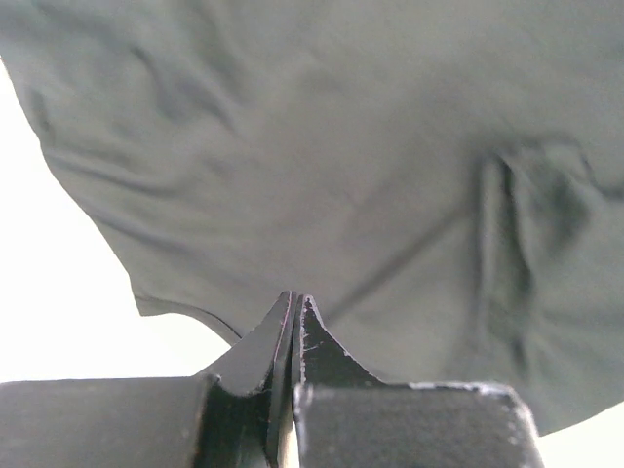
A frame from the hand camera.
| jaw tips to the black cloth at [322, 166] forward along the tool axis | 7.3 cm |
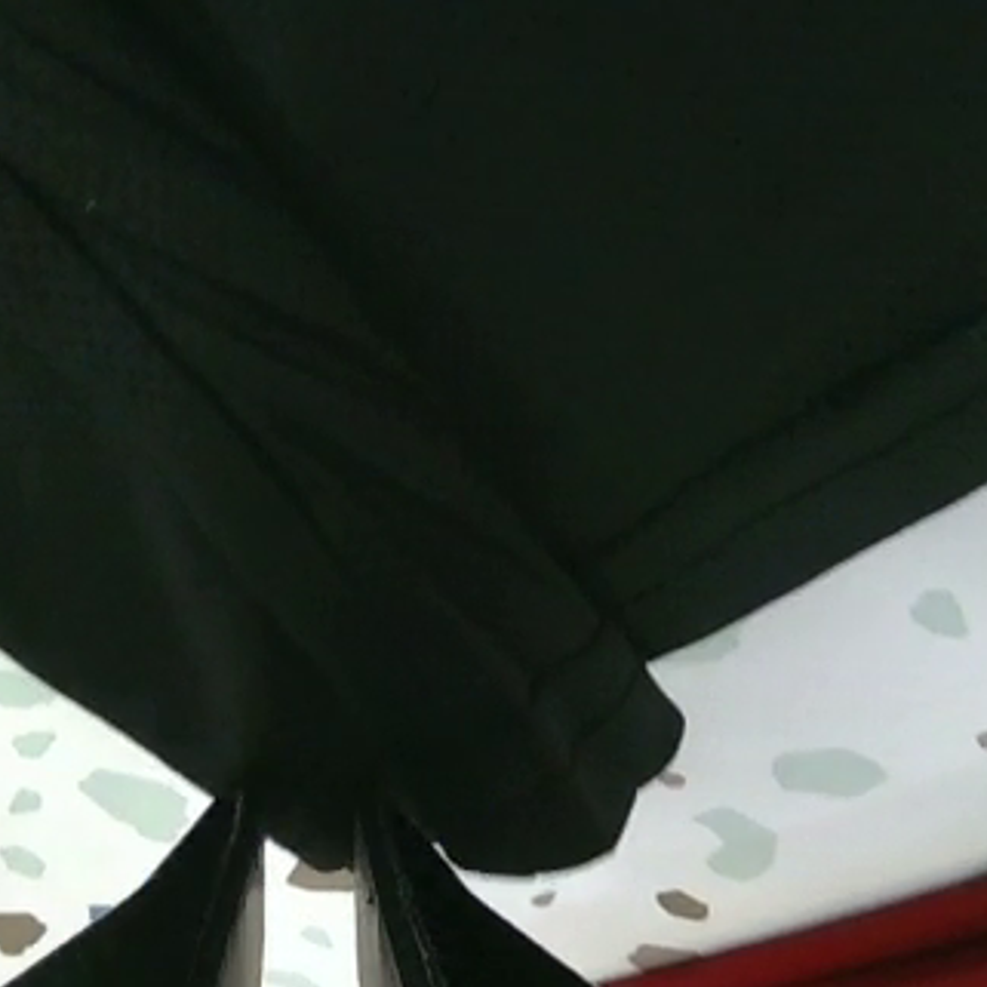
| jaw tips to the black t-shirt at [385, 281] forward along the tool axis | 1.4 cm |
